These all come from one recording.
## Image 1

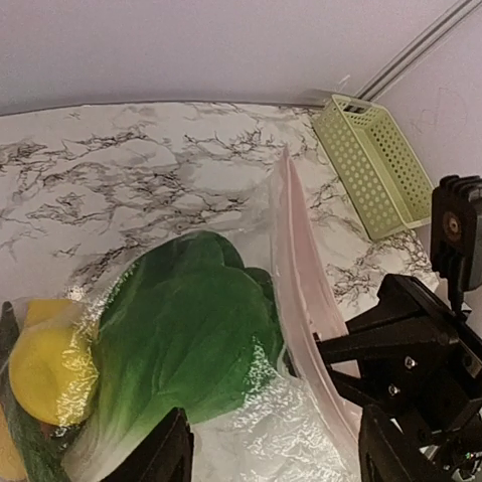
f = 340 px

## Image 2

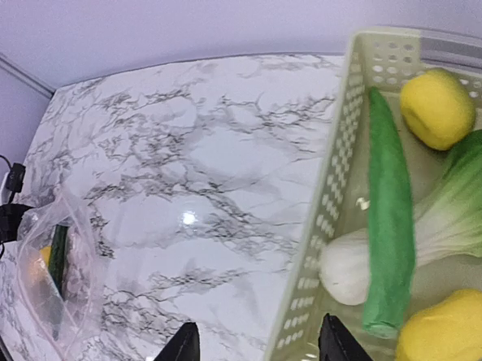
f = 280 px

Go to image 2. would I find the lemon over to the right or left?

right

